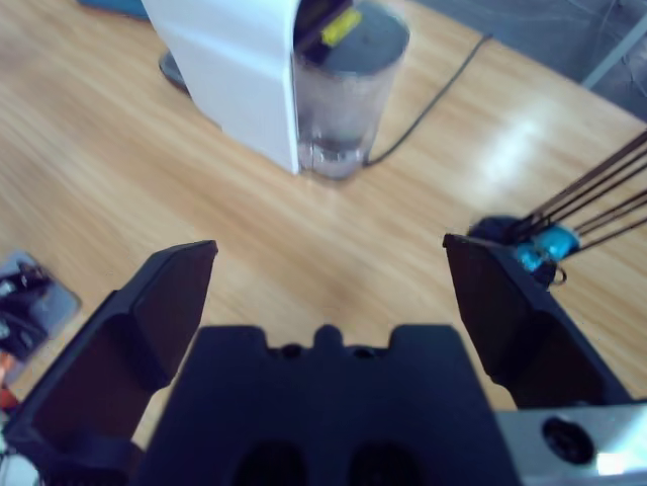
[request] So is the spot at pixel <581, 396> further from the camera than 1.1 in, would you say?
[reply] yep
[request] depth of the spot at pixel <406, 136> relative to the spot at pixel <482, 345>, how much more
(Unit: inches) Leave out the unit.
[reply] 13.0
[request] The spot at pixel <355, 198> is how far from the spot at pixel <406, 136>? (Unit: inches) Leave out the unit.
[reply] 5.0
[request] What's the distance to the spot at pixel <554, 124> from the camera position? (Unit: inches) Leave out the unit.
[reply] 17.7
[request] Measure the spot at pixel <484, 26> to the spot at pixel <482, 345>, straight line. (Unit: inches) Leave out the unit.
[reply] 87.1
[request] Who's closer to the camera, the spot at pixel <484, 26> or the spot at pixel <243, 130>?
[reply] spot at pixel <243, 130>
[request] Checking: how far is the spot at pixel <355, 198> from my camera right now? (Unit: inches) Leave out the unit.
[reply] 15.3
